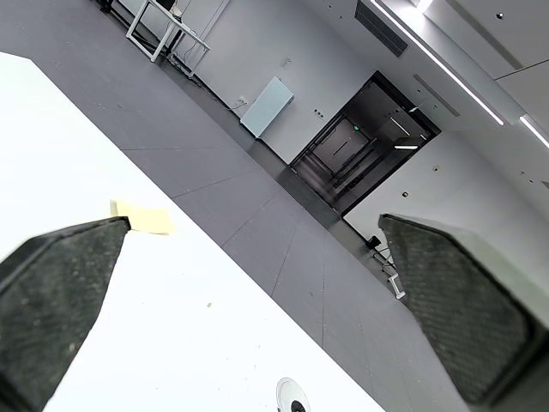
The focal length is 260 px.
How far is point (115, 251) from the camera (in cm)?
8.7
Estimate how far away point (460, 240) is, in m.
0.061
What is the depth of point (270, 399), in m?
0.309
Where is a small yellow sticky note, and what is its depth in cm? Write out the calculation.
Location: (149, 221)
Endpoints: (111, 212), (172, 224)
Apparent span = sqrt((172 - 111)^2 + (224 - 212)^2) = 62 px
Real span ≈ 8.7 cm
Depth = focal length * real span / apparent span = 260 * 8.7 / 62 = 36.5 cm
